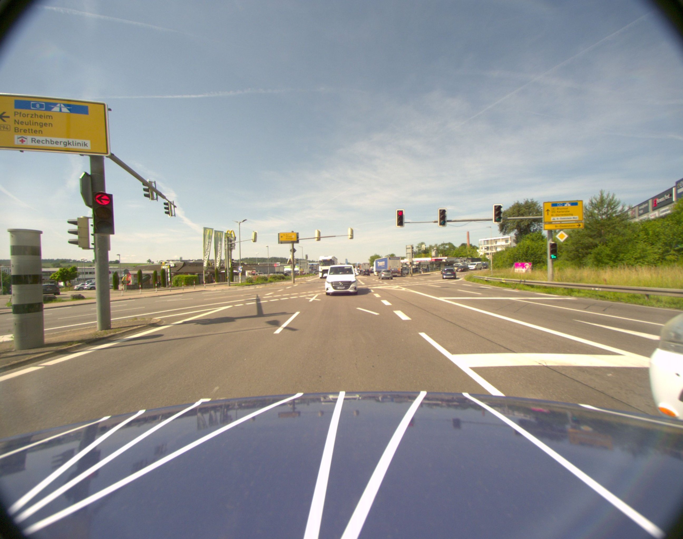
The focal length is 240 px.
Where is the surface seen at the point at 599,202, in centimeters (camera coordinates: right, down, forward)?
(2763, -753, 2585)

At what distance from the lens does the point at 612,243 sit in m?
23.9

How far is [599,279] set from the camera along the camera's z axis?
49.5 ft

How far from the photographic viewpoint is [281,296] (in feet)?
52.1

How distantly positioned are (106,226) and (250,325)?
15.4 feet

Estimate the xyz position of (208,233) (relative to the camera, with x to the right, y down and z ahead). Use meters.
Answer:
(-21.24, -6.03, 37.86)

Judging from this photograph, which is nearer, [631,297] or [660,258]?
[631,297]

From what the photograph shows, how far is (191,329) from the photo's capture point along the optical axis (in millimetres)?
7408

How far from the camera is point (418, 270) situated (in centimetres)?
6431

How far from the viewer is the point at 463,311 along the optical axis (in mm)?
9136

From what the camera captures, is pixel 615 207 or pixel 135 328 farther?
pixel 615 207

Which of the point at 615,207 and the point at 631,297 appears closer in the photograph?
the point at 631,297

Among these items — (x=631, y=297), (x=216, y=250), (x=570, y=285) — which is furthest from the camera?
(x=216, y=250)

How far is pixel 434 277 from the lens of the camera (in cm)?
3919

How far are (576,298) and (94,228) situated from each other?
21.3 m

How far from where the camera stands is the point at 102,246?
664 cm

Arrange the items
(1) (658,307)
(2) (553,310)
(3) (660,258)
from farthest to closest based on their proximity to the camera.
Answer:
(3) (660,258), (1) (658,307), (2) (553,310)

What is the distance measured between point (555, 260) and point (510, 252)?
223 inches

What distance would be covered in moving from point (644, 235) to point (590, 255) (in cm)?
461

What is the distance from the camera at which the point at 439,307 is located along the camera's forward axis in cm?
1009

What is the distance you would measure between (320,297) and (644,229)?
33.5 meters

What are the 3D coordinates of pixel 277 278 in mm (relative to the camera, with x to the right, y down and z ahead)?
(-10237, 989, 37616)

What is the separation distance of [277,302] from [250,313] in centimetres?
308
